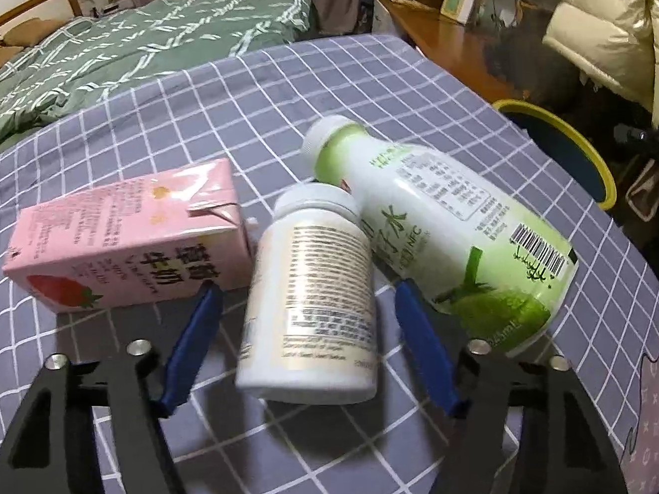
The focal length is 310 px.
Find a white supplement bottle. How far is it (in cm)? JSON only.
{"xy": [308, 348], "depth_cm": 7.8}
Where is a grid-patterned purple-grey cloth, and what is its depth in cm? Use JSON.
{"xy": [256, 462], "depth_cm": 8.8}
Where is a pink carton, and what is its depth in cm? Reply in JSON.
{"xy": [148, 238], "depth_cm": 10.1}
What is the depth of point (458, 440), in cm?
4.2
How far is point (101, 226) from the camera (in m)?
0.103
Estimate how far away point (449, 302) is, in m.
0.106
